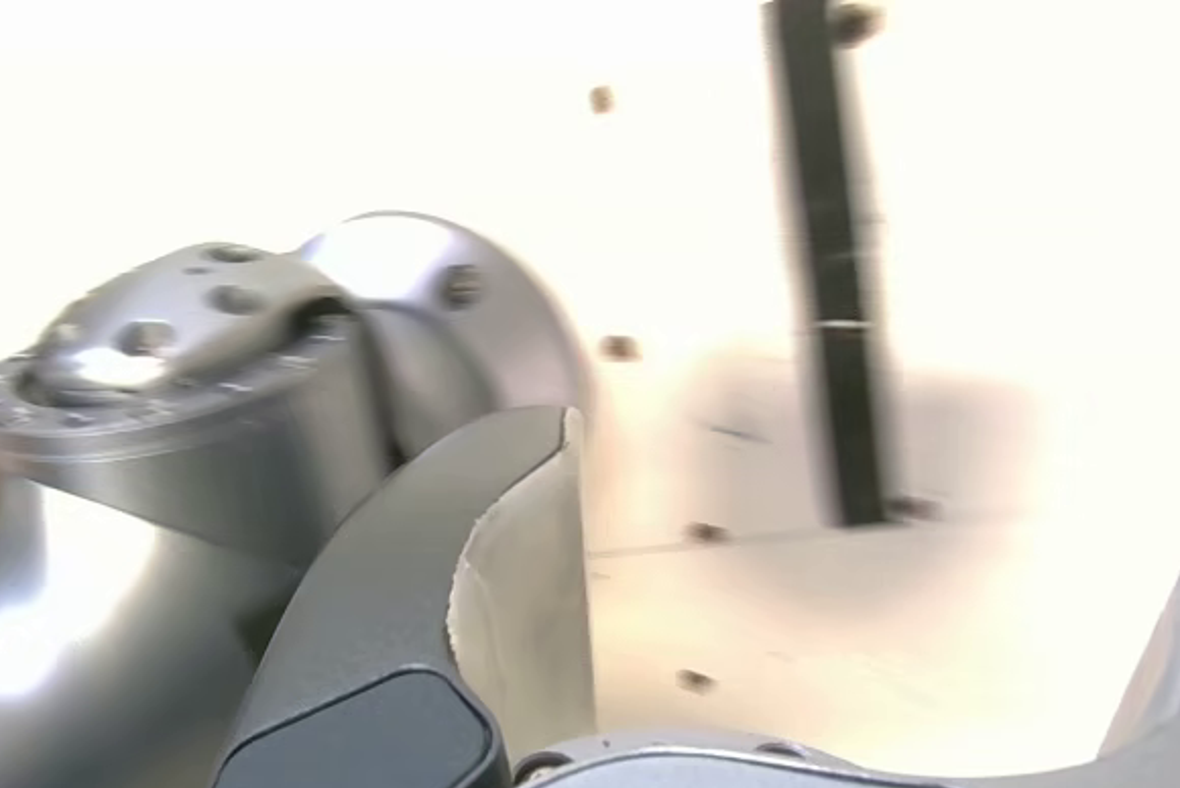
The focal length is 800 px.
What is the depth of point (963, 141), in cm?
19.1
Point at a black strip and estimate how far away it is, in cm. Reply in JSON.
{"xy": [806, 41], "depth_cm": 18.7}
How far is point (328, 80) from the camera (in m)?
0.211
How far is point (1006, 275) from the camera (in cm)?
20.5
